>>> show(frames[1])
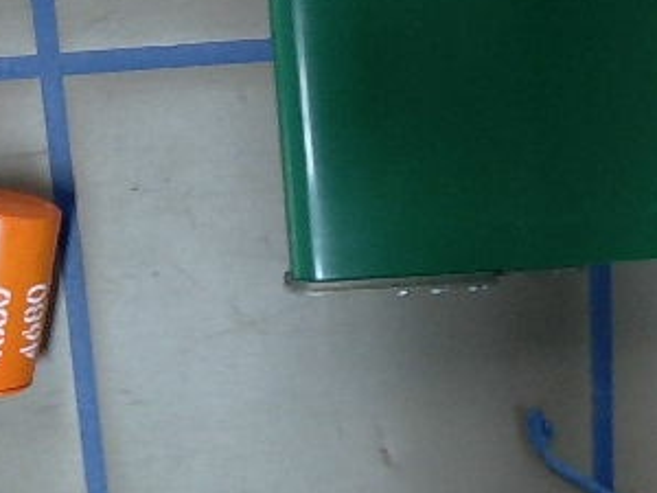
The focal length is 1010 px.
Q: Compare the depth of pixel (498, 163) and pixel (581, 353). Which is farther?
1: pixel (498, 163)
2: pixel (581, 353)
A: 2: pixel (581, 353)
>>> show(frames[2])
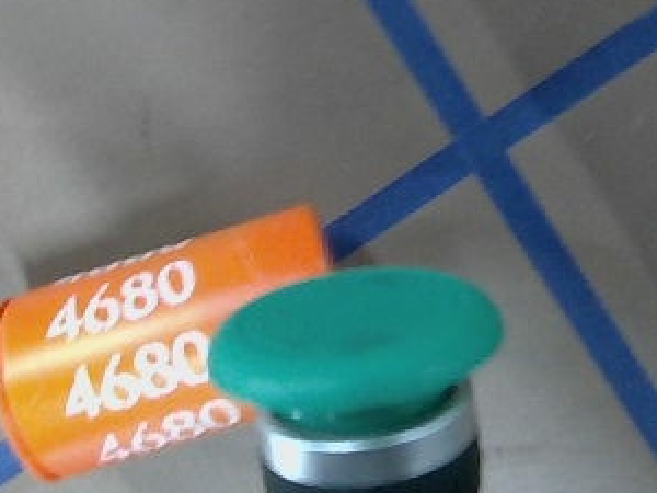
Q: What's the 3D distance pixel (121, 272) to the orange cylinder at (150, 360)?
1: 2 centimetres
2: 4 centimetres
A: 1: 2 centimetres
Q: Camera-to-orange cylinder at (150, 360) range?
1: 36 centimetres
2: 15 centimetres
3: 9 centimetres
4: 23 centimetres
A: 4: 23 centimetres
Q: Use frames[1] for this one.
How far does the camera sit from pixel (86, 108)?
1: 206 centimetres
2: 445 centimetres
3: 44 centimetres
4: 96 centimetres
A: 3: 44 centimetres
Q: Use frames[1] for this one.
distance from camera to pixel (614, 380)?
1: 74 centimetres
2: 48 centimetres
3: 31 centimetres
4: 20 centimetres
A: 2: 48 centimetres
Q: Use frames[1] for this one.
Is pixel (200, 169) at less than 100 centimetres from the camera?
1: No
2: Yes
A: 2: Yes
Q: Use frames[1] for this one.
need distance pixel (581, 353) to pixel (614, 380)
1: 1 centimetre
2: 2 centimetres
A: 2: 2 centimetres
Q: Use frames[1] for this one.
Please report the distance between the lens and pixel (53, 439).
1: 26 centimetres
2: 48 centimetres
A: 2: 48 centimetres
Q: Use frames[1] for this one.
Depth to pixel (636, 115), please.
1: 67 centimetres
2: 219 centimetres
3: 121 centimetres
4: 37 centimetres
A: 4: 37 centimetres
